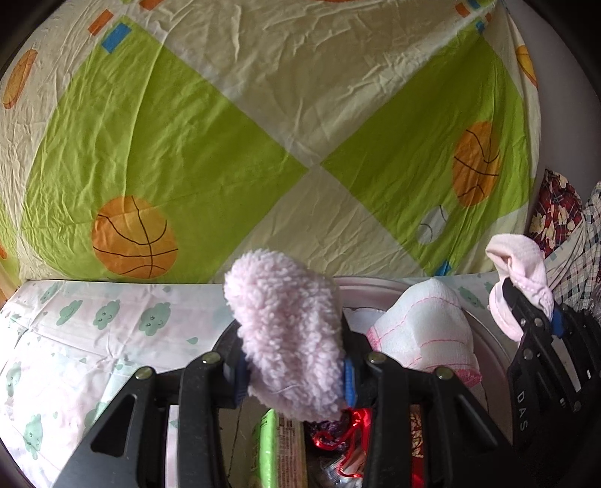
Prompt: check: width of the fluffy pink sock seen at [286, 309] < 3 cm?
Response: No.

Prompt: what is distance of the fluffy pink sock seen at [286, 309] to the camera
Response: 9.1 cm.

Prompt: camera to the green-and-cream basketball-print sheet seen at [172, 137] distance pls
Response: 20.2 cm.

